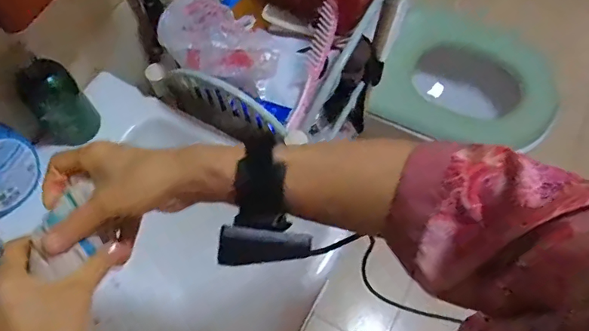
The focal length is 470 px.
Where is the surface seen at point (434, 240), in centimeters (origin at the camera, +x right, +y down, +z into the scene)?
(9.4, 5.0, 32.3)

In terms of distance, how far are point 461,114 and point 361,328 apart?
2.191 ft

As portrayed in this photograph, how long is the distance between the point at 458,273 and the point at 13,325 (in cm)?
29.7

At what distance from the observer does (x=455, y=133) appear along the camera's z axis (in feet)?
4.46

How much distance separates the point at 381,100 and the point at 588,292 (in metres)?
1.16

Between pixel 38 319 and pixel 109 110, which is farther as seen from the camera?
pixel 109 110

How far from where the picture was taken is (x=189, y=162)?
0.35 metres

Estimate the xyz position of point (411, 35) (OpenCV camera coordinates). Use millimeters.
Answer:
(328, -367, 1327)

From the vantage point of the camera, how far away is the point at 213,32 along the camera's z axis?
565 millimetres

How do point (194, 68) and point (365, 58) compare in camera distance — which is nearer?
point (194, 68)

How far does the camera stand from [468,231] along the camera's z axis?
30.0 centimetres

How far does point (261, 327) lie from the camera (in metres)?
0.71

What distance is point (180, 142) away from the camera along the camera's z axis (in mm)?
635

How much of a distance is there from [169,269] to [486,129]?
0.97m

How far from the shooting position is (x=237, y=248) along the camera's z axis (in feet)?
1.14

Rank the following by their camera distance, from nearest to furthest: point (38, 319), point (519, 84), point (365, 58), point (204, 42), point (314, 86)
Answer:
point (38, 319) → point (204, 42) → point (314, 86) → point (365, 58) → point (519, 84)

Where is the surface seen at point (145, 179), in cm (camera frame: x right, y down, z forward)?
(-11.4, 1.1, 35.1)

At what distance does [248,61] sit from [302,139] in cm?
12.5

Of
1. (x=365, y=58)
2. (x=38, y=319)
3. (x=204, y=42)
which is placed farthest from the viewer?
(x=365, y=58)

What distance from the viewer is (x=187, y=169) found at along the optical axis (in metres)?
0.35

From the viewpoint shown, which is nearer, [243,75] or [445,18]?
[243,75]

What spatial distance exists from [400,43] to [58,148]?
3.382 ft

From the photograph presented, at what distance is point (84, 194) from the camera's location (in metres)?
0.36
